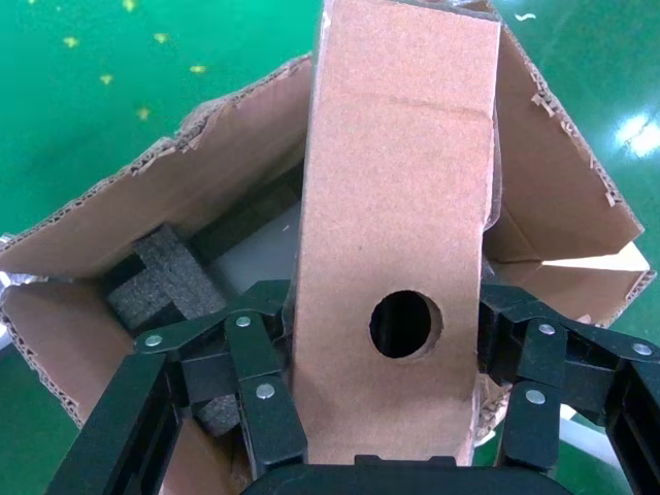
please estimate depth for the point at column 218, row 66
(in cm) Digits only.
56.3
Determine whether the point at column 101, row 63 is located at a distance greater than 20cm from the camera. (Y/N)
Y
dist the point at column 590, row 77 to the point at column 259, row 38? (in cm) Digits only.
46.4
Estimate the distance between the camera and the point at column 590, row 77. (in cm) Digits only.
62.1
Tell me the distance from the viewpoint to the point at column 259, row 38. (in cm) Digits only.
56.9
